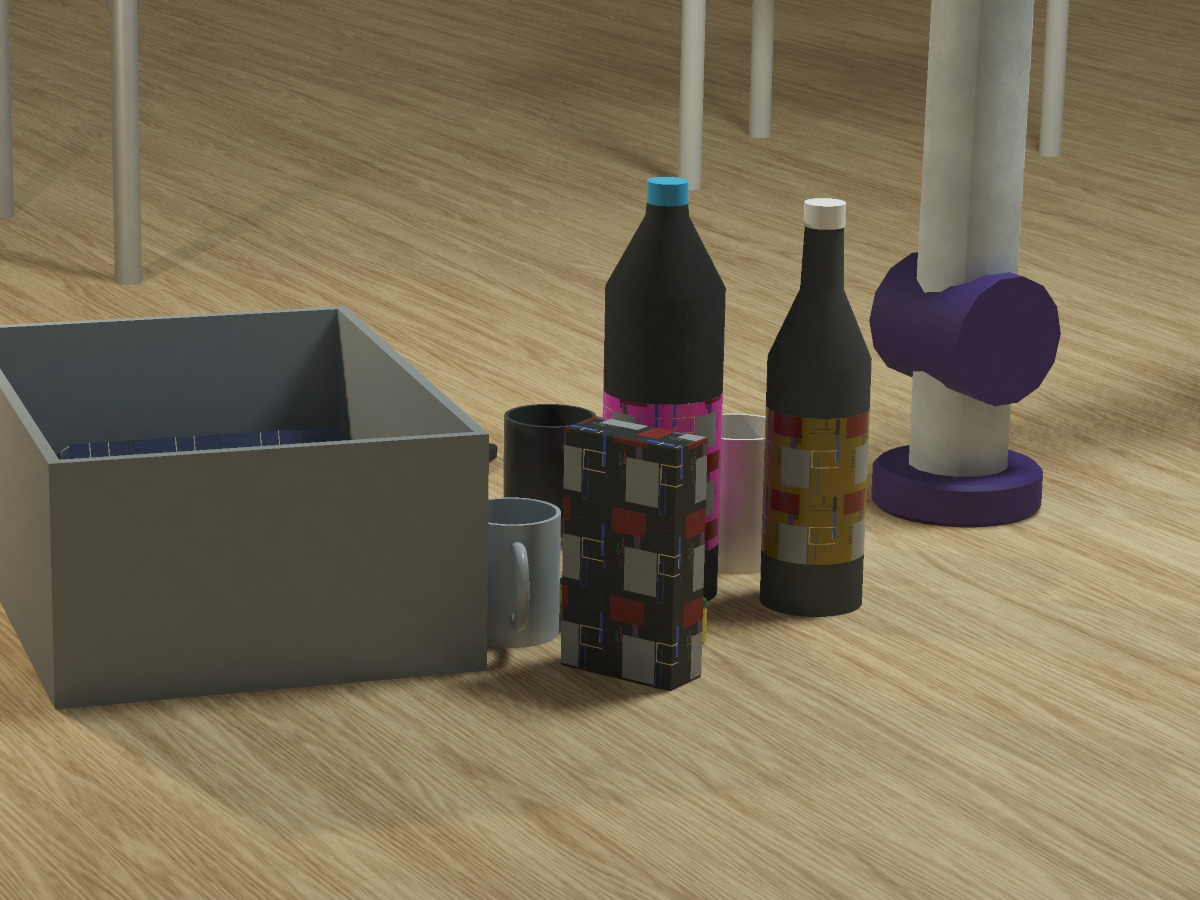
State how much farther from the camera the bottle seen at (816, 436) is than the surface at (342, 844). (in meters) Roughly 0.41 m
For the log: distance between the bottle seen at (816, 436) and the box seen at (633, 552) (meters)? Roughly 0.21 m
So is the box seen at (633, 552) further from the camera than 4.7 m, would you say? Answer yes or no. No
From the camera, how far is the mug seen at (523, 572) (meters)? Roughly 2.35 m
